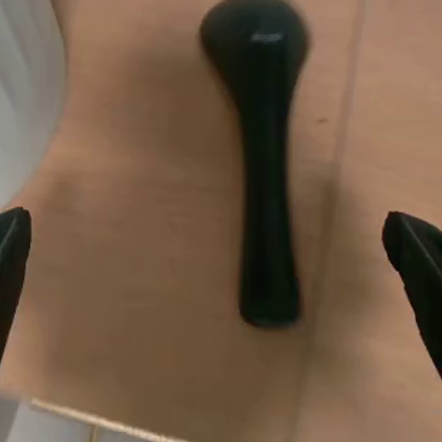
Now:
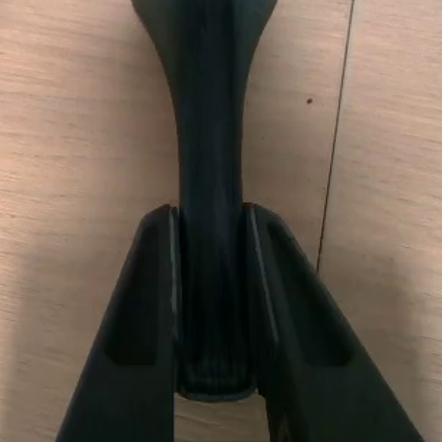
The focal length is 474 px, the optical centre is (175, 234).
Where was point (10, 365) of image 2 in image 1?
[105, 299]
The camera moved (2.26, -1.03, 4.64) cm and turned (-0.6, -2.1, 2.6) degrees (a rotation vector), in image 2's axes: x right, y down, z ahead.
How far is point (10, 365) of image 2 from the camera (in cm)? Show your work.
Same point in image 1: (105, 299)
Lens distortion: small
Without the rotation = (105, 299) rotated by (0.6, 2.1, -2.6) degrees = (126, 296)
Shift in x = 126 - 10 = 116 px
Pixels from centre = 126 - 175 = -49 px
Depth = (focal length * move right - pixels from centre * move ahead) / shift = (474 * 2.26 - (-49) * 4.64) / 116 = (1071.24 - (-227.36)) / 116 = 1298.6 / 116 = 11.2 cm
